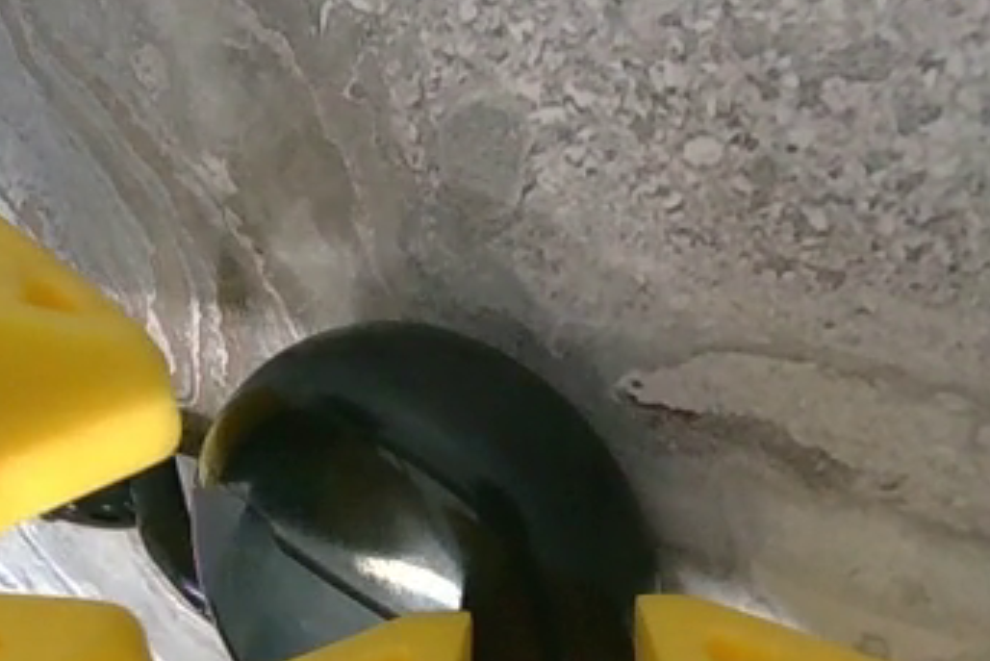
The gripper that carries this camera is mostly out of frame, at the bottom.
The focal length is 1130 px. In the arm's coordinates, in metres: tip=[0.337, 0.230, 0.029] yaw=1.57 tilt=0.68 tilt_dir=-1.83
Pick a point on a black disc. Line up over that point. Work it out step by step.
Black disc: pixel (396, 469)
Going straight down, the gripper lands at: (556, 653)
Gap right in the image ≈ -0.013 m
Gap up in the image ≈ 0.015 m
Image right, in the arm's axes = (cos(yaw), sin(yaw)) = (cos(1.57), sin(1.57)) = (0.001, 1.000)
Image up, in the arm's axes = (-sin(yaw), cos(yaw)) = (-1.000, 0.001)
Move = gap right · image right + gap up · image up = -0.013 · (0.001, 1.000) + 0.015 · (-1.000, 0.001) = (-0.015, -0.013) m
Target = tip + move = (0.337, 0.230) + (-0.015, -0.013) = (0.322, 0.217) m
Length of the move = √((-0.015)² + (-0.013)²) = 0.01985 m
Lined up to begin with (within 0.02 m)? 0.01985 < 0.02, so yes
